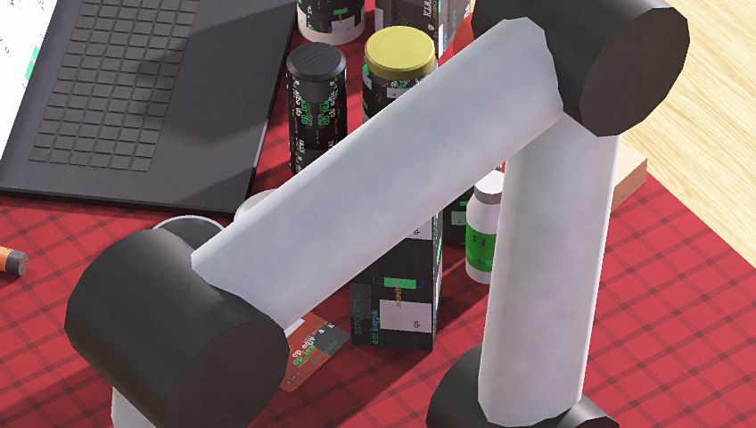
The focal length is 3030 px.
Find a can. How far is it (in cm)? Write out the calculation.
Pixel: (316, 102)
Opposite edges: (288, 109), (346, 107)
Size in the image = sqrt((346 - 288)**2 + (109 - 107)**2) = 58 px
Physical size ~ 5.2 cm
Depth = focal length * physical size / size in the image = 3030 * 5.2 / 58 = 271.7 cm
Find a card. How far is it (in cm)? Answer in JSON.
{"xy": [310, 348], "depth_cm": 262.0}
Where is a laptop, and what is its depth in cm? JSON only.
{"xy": [139, 100], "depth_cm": 283.7}
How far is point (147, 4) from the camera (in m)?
2.938
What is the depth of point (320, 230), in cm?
205.9
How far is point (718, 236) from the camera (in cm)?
271.6
